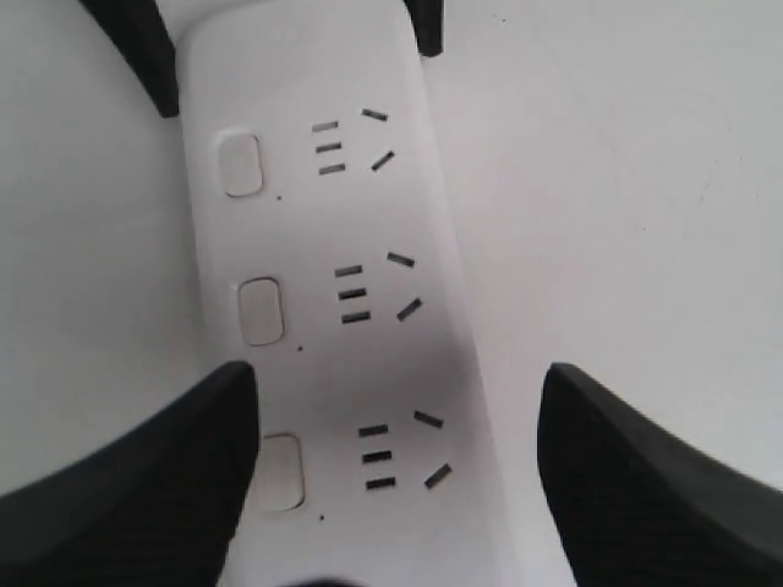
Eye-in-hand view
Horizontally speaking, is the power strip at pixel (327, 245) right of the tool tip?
No.

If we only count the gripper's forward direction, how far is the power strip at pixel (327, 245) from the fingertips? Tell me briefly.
Approx. 5.5 cm.

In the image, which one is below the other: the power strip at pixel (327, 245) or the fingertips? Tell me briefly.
The fingertips appear below the power strip at pixel (327, 245) in the image.

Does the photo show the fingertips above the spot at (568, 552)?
Yes.

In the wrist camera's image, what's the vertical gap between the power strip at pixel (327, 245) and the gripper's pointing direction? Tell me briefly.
A correction of 2.3 cm up.

